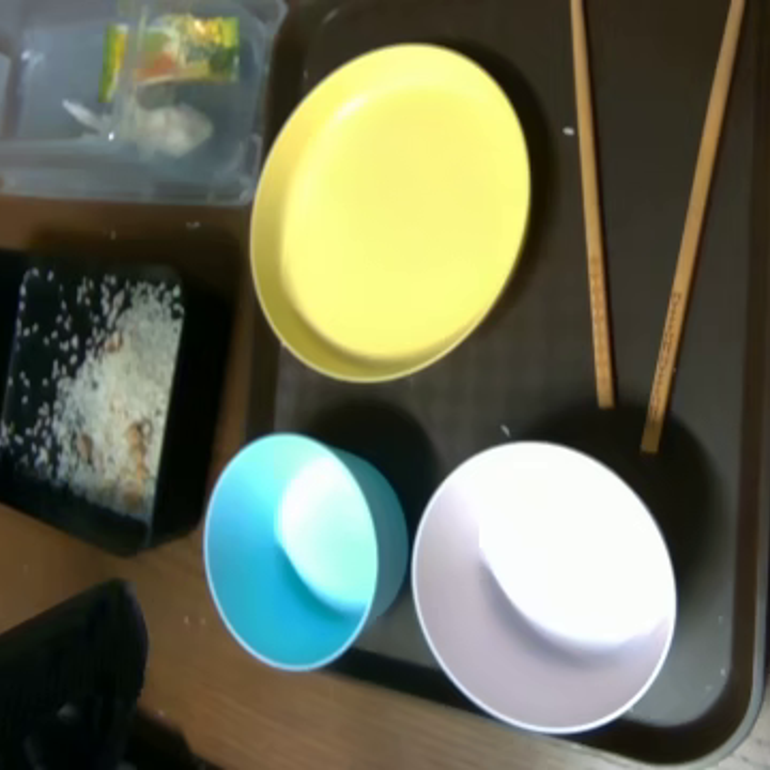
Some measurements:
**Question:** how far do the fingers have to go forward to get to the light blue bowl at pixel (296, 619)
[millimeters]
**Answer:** 225 millimeters.

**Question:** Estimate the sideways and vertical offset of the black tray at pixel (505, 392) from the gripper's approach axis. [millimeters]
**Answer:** 15 millimeters right; 80 millimeters down.

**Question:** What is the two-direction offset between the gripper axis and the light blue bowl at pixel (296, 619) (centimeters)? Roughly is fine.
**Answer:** 10 centimeters left; 21 centimeters down.

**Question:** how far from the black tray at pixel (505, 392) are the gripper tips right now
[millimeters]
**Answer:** 260 millimeters.

